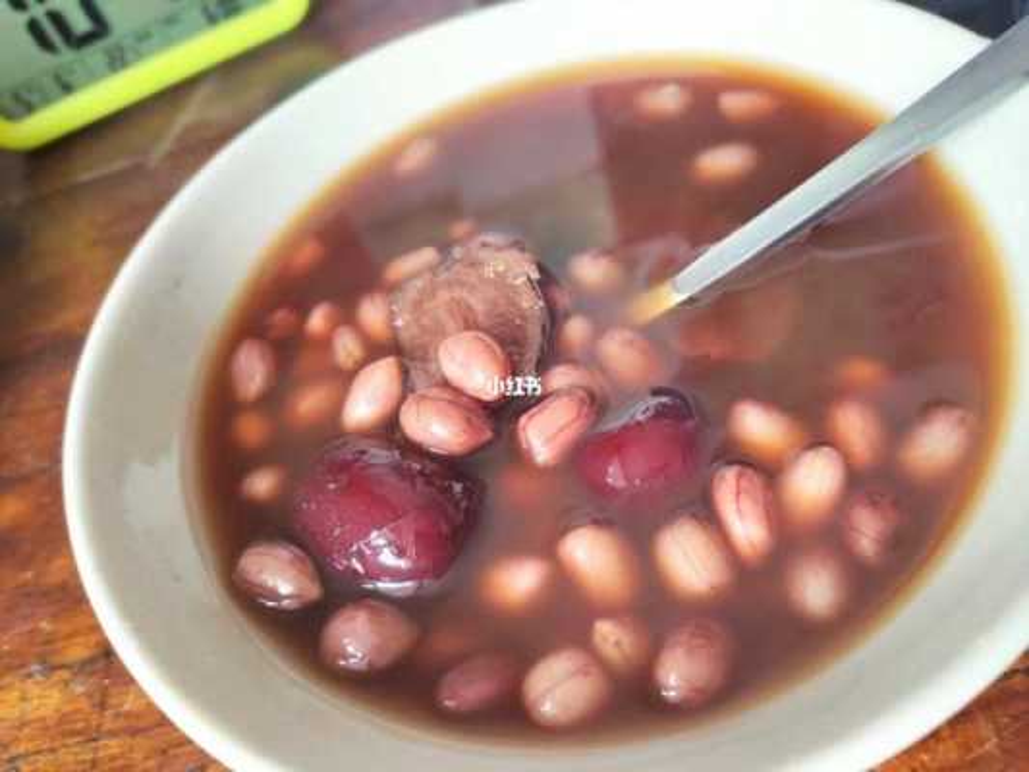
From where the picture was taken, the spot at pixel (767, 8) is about 0.329 meters away.
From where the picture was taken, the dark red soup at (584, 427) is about 0.281 meters away.
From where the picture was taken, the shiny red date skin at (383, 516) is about 0.268 meters away.
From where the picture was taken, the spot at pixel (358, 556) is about 0.270 meters away.
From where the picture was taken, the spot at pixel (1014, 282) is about 0.286 meters away.
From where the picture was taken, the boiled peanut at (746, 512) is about 0.266 meters away.
